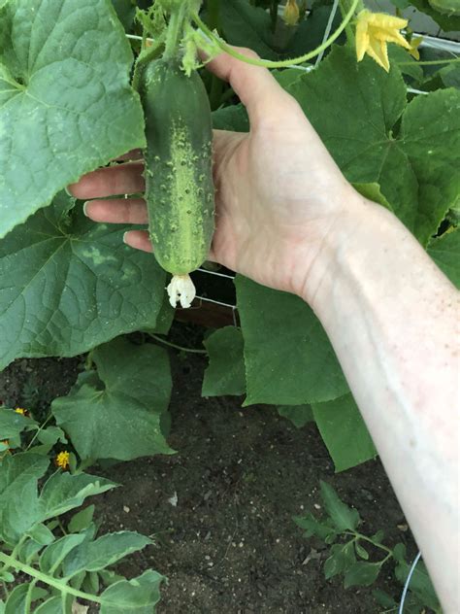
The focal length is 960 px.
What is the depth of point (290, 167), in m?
0.607
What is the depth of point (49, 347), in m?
0.696
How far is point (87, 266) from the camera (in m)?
0.717
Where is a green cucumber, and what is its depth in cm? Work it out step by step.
Location: (179, 170)
Edge pixels: (171, 61), (184, 304)
Size in pixels = sqrt((184 - 171)**2 + (304 - 61)**2) = 243 px
Physical size ~ 14.5 cm
Depth = focal length * physical size / size in pixels = 960 * 14.5 / 243 = 57.3 cm
